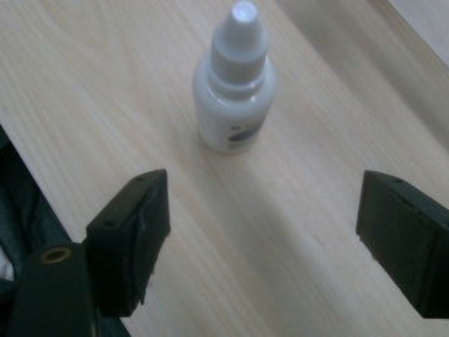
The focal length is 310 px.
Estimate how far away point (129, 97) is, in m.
0.156
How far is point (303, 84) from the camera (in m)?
0.164
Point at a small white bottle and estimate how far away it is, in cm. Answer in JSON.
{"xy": [235, 80], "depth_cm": 9.8}
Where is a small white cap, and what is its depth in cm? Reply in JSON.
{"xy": [240, 40], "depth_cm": 8.6}
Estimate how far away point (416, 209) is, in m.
0.074
